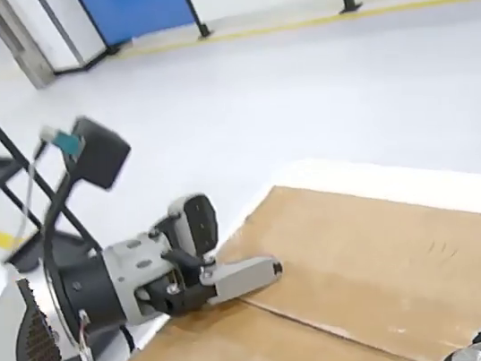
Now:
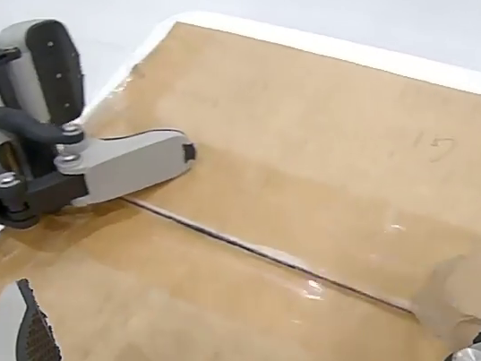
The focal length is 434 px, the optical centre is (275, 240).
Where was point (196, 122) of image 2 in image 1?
[284, 249]
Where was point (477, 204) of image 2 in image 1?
[472, 290]
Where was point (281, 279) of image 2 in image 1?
[334, 345]
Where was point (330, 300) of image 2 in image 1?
[367, 358]
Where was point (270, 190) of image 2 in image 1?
[329, 289]
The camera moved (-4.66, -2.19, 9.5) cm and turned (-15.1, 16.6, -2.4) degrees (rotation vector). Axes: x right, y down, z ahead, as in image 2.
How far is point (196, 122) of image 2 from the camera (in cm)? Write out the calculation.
Match in image 1: (284, 249)
Lens distortion: small
With the camera's turn undone = (284, 249) rotated by (15.1, -16.6, 2.4) degrees = (155, 127)
Parallax in x = 155 - 196 = -41 px
Pixels from centre = 155 - 275 = -120 px
Depth = (focal length · move right - pixels from centre · move ahead) / parallax = (434 · (-4.66) - (-120) · 9.5) / (-41) = (-2022.44 - (-1140)) / (-41) = -882.44 / (-41) = 21.5 cm
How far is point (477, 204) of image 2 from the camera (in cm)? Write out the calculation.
Match in image 1: (472, 290)
Lens distortion: too large to triangulate
Depth ≈ 18.1 cm
